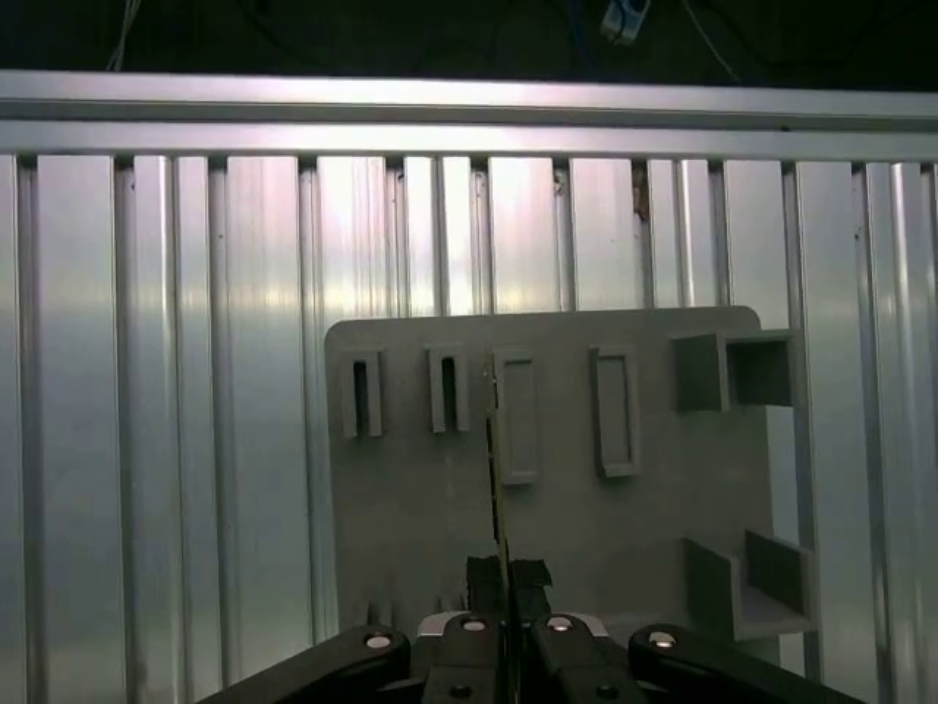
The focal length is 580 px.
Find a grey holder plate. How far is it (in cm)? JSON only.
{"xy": [633, 453], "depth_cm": 25.8}
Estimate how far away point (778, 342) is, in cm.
24.7
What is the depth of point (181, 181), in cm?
25.9
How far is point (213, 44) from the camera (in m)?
1.039
